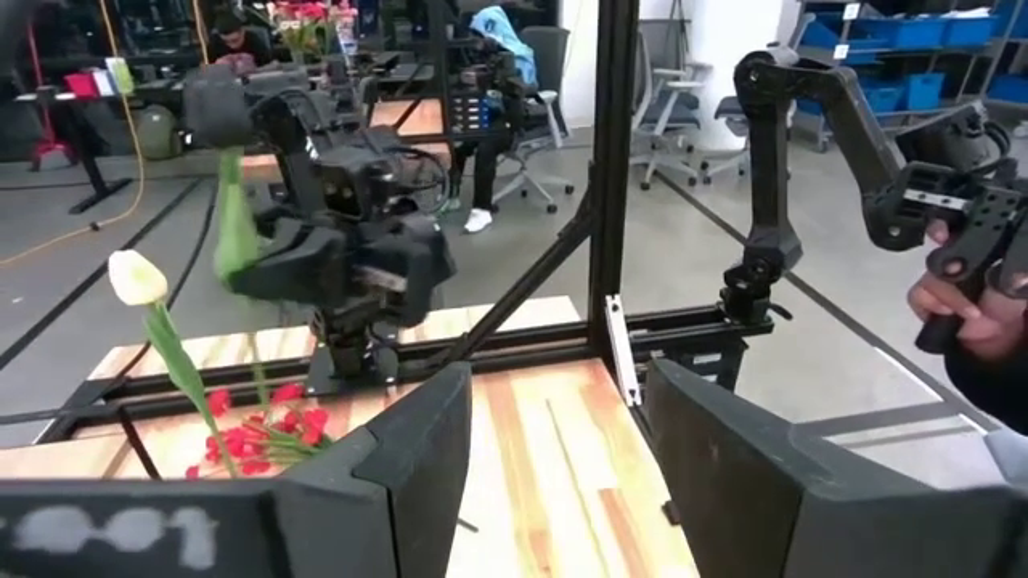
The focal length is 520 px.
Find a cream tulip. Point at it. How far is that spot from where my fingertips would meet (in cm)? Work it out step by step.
Where the fingertips would meet: pixel (565, 384), depth ≈ 11.0 cm
Cream tulip: pixel (137, 278), depth ≈ 39.5 cm
Ahead = object depth - fingertip depth = 39.5 - 11.0 = 28.5 cm
Right of the fingertips ≈ -30.1 cm
Down from the fingertips ≈ -3.1 cm
Distance = √(ahead² + right² + down²) = √(28.5² + (-30.1)² + (-3.1)²) = 41.6 cm
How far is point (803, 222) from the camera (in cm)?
328.1
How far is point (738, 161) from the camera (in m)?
3.934
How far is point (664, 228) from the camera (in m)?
3.213
